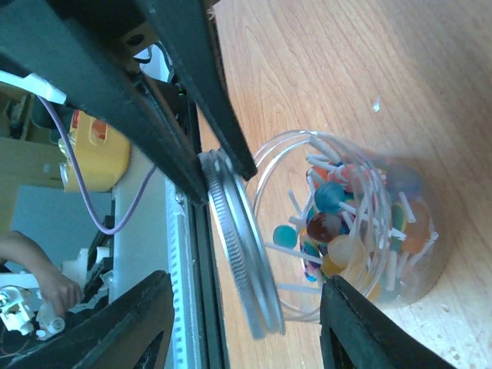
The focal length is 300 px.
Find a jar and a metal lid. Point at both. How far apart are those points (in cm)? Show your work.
Jar: at (342, 209), depth ≈ 11.7 cm
Metal lid: at (241, 240), depth ≈ 9.2 cm
Difference across the image ≈ 3.9 cm
Depth difference = 11.7 - 9.2 = 2.5 cm
Total distance = √(difference across the image² + depth difference²) = √(3.9² + 2.5²) = 4.6 cm
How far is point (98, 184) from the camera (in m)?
0.756
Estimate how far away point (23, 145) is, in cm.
273.4
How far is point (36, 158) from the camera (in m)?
2.744
